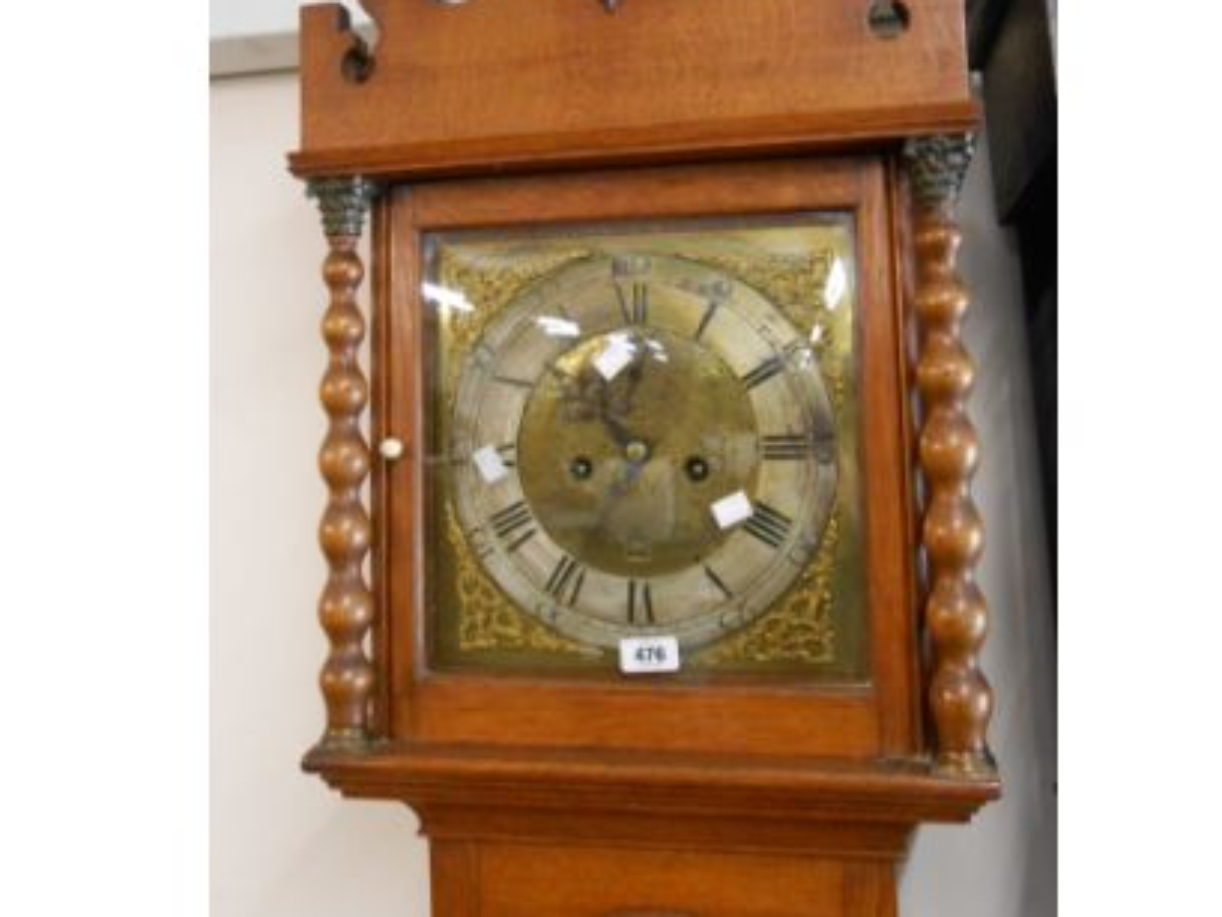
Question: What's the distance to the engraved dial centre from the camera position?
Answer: approx. 995 millimeters

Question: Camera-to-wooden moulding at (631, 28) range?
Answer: approx. 988 millimeters

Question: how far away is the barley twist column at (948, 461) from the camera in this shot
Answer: approx. 932 millimeters

